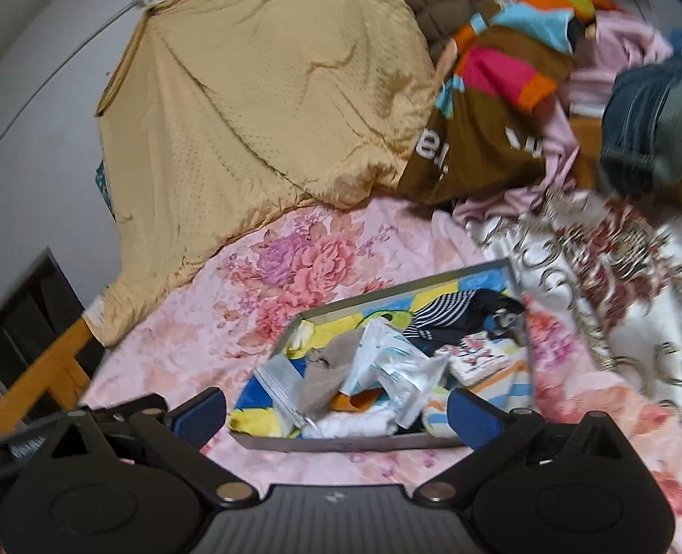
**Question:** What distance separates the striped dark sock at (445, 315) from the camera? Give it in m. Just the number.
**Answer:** 0.318

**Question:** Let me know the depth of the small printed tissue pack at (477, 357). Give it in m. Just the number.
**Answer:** 0.284

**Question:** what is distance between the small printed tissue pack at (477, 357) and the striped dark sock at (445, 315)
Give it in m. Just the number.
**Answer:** 0.053

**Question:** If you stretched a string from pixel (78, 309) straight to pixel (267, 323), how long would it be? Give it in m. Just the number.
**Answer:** 1.396

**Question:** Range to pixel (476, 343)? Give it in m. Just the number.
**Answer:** 0.303

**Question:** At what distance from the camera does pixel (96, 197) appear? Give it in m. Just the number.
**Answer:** 1.202

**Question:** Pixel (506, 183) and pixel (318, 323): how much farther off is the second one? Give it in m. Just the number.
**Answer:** 0.098

